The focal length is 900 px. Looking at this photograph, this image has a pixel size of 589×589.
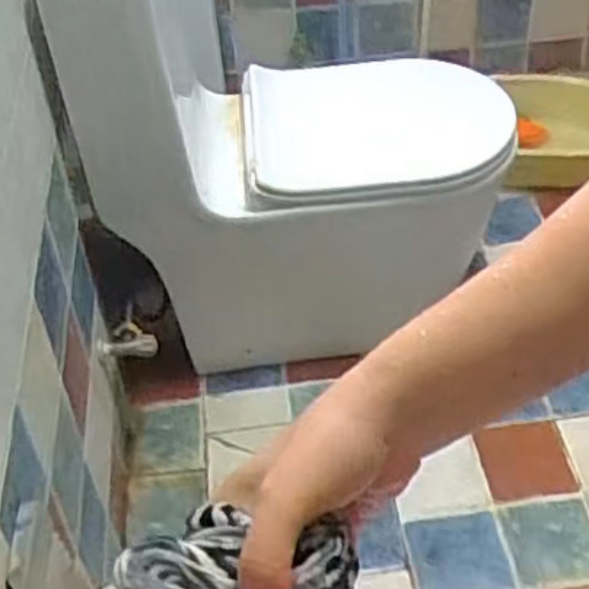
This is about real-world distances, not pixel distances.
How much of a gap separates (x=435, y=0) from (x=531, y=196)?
547 millimetres

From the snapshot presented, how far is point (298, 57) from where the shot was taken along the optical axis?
2.19 m

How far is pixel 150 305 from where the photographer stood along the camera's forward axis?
5.033ft

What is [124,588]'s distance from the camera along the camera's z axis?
13.68 inches

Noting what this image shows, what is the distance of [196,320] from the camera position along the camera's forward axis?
5.143ft

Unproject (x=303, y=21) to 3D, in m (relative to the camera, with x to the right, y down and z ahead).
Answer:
(0.022, -0.645, 2.103)

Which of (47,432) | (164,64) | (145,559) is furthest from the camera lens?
(164,64)

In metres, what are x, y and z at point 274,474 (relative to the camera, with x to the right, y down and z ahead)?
(-0.008, 0.071, 0.361)

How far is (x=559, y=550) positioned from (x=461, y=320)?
1.15m

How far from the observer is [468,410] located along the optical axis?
1.260 ft

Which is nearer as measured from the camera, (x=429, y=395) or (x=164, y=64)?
(x=429, y=395)

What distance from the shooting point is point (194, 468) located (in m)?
1.52

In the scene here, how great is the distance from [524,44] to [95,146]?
1.50 m

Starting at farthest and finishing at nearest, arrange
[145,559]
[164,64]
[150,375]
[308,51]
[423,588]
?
[308,51]
[150,375]
[423,588]
[164,64]
[145,559]

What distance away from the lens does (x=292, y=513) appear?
35.1 centimetres

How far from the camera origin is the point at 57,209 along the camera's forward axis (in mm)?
1213

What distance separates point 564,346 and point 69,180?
1.01 meters

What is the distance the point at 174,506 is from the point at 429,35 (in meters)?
1.36

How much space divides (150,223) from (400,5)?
100.5 cm

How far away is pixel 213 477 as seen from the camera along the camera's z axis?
150.5cm

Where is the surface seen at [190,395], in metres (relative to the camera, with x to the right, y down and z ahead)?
(-0.185, 0.180, 1.626)

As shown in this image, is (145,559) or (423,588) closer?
(145,559)

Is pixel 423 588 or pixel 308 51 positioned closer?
pixel 423 588
